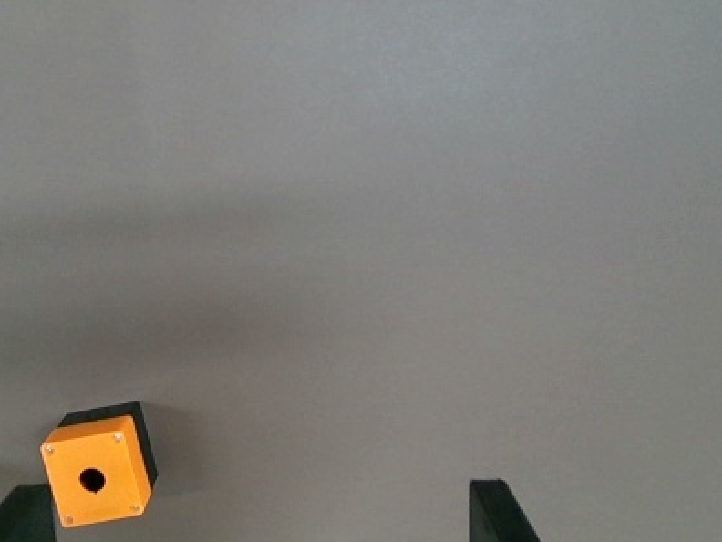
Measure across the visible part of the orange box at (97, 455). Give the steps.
True size: about 9.5 cm
Endpoints: (89, 411), (110, 519)
Apparent size = sqrt((110 - 89)^2 + (519 - 411)^2) = 110 px
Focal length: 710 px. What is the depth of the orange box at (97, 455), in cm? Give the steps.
Distance from the camera = focal length * true size / apparent size = 710 * 9.5 / 110 = 61.3 cm
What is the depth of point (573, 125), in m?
0.604
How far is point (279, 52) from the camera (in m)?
0.594
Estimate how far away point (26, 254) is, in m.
0.628
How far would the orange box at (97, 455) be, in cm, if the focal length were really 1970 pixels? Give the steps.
Distance from the camera = focal length * true size / apparent size = 1970 * 9.5 / 110 = 170.1 cm
